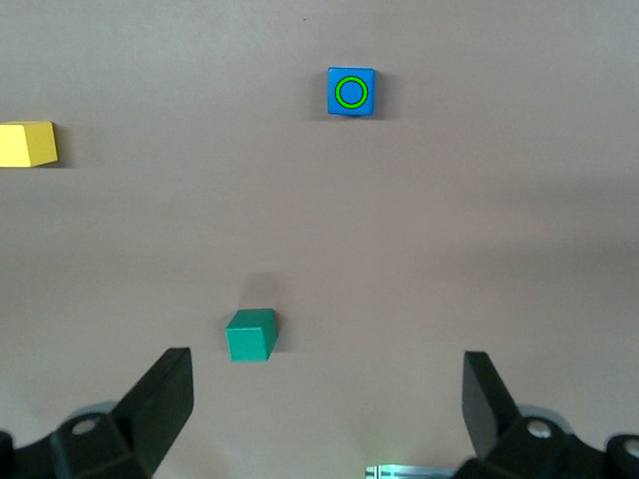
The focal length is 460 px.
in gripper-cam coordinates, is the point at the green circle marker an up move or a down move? up
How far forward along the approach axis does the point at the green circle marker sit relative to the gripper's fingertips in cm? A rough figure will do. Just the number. 35
